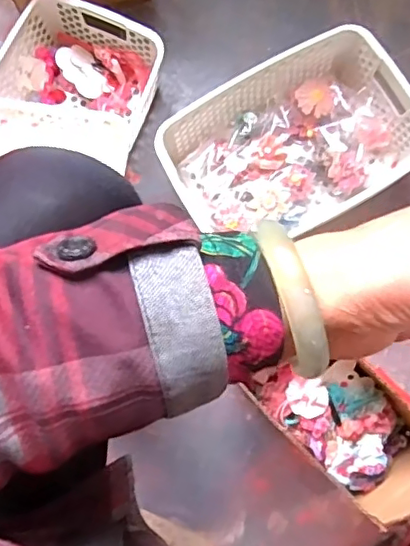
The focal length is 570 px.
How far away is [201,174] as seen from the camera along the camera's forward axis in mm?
756

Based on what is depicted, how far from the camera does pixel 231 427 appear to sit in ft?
2.38

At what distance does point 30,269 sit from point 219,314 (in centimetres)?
8.2

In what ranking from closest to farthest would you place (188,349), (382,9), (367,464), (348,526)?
(188,349), (367,464), (348,526), (382,9)

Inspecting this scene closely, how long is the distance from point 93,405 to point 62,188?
4.73 inches

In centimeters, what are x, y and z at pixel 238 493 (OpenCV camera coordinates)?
(4.0, 27.0, 72.1)

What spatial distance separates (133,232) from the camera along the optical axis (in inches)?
9.61

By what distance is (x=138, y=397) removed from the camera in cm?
24.1

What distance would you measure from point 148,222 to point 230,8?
683 mm

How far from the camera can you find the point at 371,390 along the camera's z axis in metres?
0.64

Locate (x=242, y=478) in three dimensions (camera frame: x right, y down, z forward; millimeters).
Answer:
(45, 251, 719)

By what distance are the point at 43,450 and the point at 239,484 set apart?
20.44 inches

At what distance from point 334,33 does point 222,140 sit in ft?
0.61

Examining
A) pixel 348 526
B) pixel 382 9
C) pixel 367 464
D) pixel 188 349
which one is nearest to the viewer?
pixel 188 349

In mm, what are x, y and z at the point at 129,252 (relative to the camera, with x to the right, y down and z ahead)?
(-32, -9, 239)

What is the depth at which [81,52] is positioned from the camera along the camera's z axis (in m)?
0.77

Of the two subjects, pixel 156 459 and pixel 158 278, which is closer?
pixel 158 278

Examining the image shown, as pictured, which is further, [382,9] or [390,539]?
[382,9]

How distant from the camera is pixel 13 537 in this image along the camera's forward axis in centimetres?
32.7

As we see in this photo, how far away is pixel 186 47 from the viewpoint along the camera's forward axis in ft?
2.67

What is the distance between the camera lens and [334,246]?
9.74 inches

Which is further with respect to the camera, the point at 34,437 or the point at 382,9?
the point at 382,9

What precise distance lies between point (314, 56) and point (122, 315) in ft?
1.95
